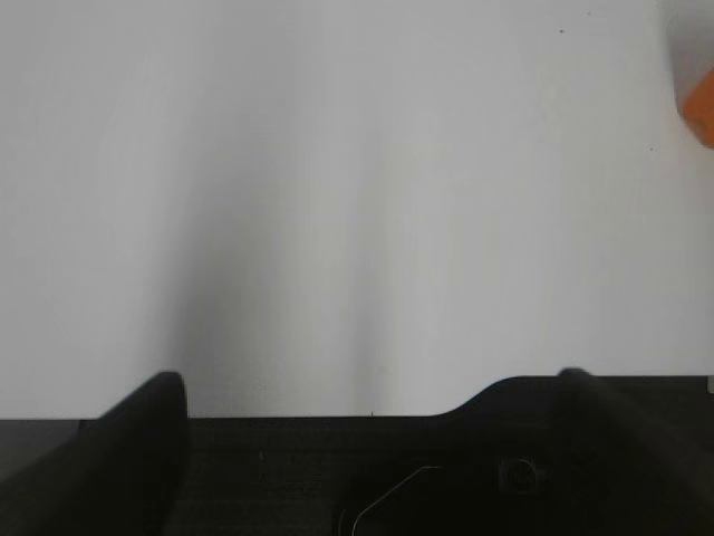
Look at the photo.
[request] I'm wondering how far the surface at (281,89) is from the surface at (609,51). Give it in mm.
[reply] About 243 mm
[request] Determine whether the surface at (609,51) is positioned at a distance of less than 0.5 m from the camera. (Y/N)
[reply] Y
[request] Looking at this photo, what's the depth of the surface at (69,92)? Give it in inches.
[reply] About 15.4 in
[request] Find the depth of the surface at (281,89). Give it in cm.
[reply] About 39.5 cm
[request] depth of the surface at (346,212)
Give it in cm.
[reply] About 37.2 cm
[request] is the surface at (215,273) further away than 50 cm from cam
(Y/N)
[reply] N
